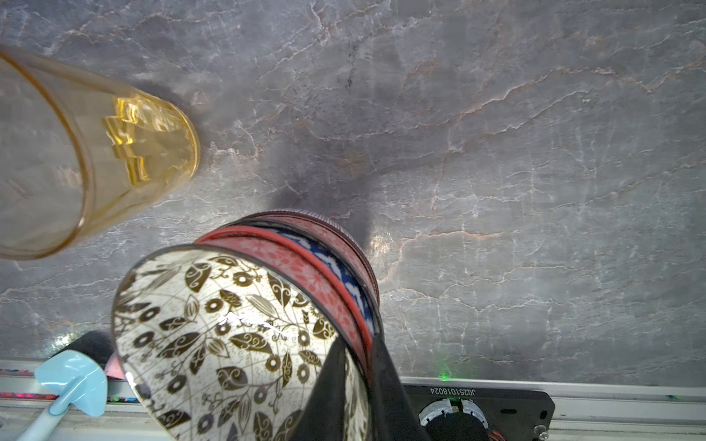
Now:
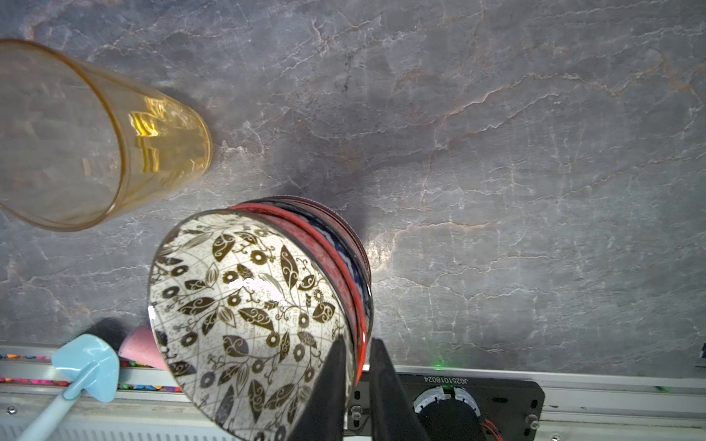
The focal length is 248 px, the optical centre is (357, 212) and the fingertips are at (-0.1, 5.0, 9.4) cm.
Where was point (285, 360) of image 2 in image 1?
[289, 384]
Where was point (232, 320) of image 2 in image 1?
[224, 350]
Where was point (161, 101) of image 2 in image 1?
[135, 100]
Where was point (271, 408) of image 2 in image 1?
out of view
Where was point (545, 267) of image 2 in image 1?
[562, 278]
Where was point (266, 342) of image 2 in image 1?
[265, 367]
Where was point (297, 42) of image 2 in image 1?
[294, 29]
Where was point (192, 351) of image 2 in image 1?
[182, 396]
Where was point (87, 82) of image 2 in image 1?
[34, 83]
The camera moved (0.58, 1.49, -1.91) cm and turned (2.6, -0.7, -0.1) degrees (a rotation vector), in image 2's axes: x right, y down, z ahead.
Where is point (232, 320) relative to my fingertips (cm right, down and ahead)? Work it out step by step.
In image 1: (224, 350)
Lens distortion: small
Without the rotation = (224, 350) rotated by (-2.6, 0.7, 0.1) degrees = (224, 364)
Shift in y = 364 − 320 = 44 px
Pixels from centre = 364 − 212 = 152 px
Depth = (focal length × move down − pixels from centre × move ahead) ÷ shift = (248 × 1.49 − 152 × (-1.91)) ÷ 44 = (369.52 − (-290.32)) ÷ 44 = 659.84 ÷ 44 = 15.0 cm
Right of the camera ≈ -7.6 cm
Down from the camera ≈ 6.1 cm
Offset = (right, down, depth) − fingertips = (-7.6, 6.1, 15.0) − (-0.1, 5.0, 9.4) = (-7.5, 1.1, 5.6) cm
Between the fingers? no
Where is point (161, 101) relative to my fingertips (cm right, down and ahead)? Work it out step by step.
In image 1: (135, 100)
Lens distortion: small, but non-square pixels can throw off triangulation
Depth by eye ≈ 15.6 cm
Right of the camera ≈ -12.3 cm
Down from the camera ≈ -6.6 cm
Offset = (right, down, depth) − fingertips = (-12.3, -6.6, 15.6) − (-0.1, 5.0, 9.4) = (-12.2, -11.6, 6.2) cm
Between the fingers? no
